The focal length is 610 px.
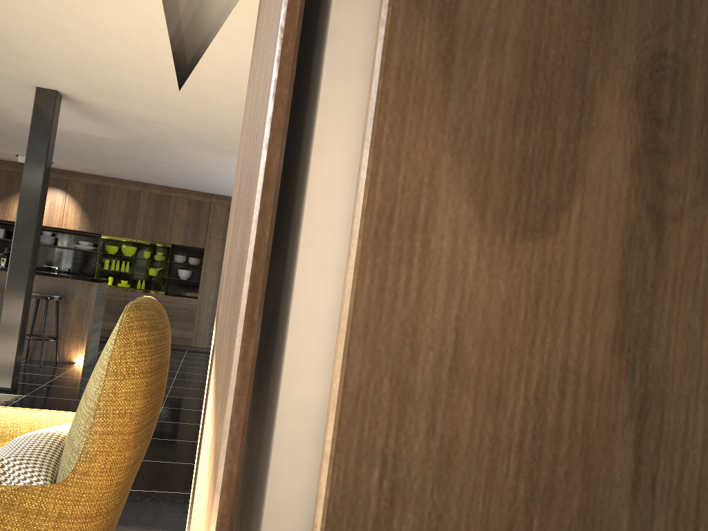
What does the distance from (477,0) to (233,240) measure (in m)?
0.62

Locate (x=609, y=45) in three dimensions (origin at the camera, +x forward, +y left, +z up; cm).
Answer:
(42, -18, 16)

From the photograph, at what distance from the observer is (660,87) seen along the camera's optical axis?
17.0 inches

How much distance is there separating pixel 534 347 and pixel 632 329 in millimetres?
75

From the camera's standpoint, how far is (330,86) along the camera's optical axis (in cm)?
40

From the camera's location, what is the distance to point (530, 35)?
0.41 meters

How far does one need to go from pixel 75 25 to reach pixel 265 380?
4221 mm

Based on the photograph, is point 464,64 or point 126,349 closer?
point 464,64

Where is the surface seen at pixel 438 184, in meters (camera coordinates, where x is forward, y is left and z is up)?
(0.39, -0.05, 0.06)

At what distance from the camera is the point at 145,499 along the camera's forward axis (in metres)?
3.19

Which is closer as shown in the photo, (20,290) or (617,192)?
(617,192)

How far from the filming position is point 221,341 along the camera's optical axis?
0.79 metres

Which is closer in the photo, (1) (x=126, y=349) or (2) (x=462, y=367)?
(2) (x=462, y=367)

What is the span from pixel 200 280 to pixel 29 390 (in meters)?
5.82

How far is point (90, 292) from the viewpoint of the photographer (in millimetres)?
7392

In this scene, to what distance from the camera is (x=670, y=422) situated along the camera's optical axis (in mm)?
429

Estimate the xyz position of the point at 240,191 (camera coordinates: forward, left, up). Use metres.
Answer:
(0.94, 0.17, 0.13)

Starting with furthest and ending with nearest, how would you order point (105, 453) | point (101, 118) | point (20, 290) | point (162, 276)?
point (162, 276) → point (101, 118) → point (20, 290) → point (105, 453)

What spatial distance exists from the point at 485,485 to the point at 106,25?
4226 millimetres

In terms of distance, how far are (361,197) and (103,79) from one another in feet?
17.3

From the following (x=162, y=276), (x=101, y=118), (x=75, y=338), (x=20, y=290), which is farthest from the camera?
(x=162, y=276)

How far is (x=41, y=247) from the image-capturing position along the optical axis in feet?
35.0

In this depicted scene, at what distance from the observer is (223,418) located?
40cm
